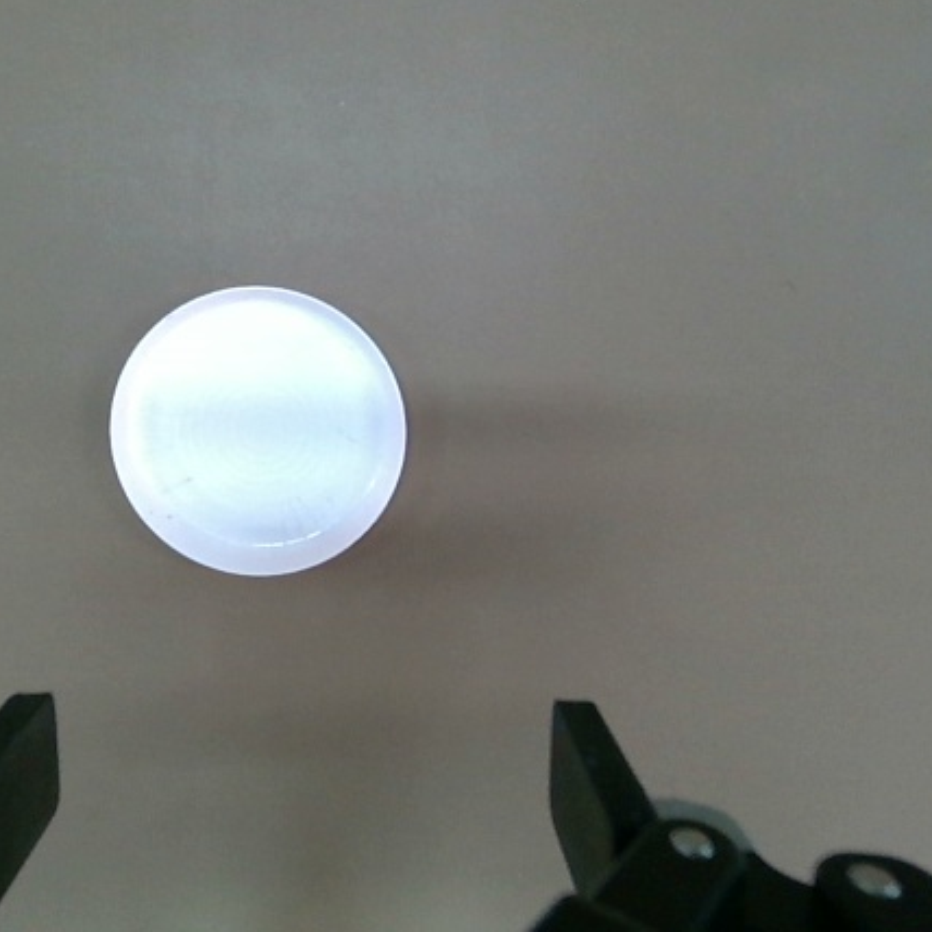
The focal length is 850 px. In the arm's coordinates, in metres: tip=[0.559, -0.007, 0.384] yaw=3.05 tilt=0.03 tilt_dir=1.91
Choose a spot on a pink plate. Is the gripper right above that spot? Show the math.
Pink plate: at (258, 430)
Where the gripper would land: (336, 422)
Gap right in the image ≈ -0.050 m
Gap up in the image ≈ -0.005 m
Image right, in the arm's axes = (cos(yaw), sin(yaw)) = (cos(3.05), sin(3.05)) = (-0.996, 0.091)
Image up, in the arm's axes = (-sin(yaw), cos(yaw)) = (-0.091, -0.996)
Move = gap right * image right + gap up * image up = -0.050 * (-0.996, 0.091) + (-0.005) * (-0.091, -0.996) = (0.050, 0.000) m
Goal = tip + move = (0.559, -0.007) + (0.050, 0.000) = (0.609, -0.007) m
Length of the move = sqrt(0.050^2 + 0.000^2) = 0.050 m
Lined up (within 0.02 m)? 0.050 >= 0.02, so no
